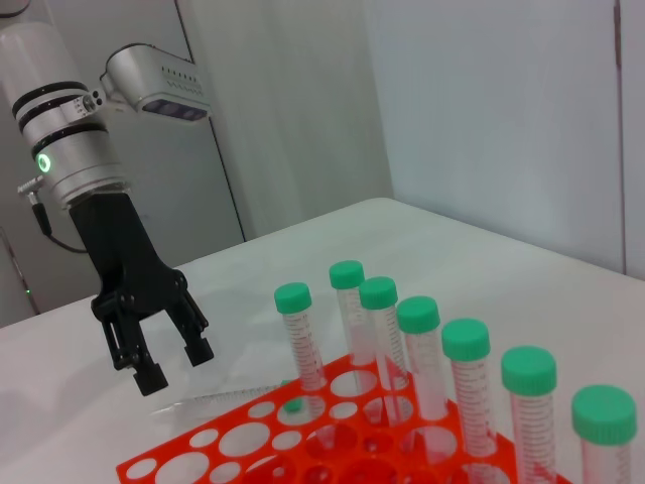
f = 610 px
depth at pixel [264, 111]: 128.7 cm
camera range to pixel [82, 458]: 44.7 cm
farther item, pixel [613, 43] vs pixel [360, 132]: pixel [360, 132]
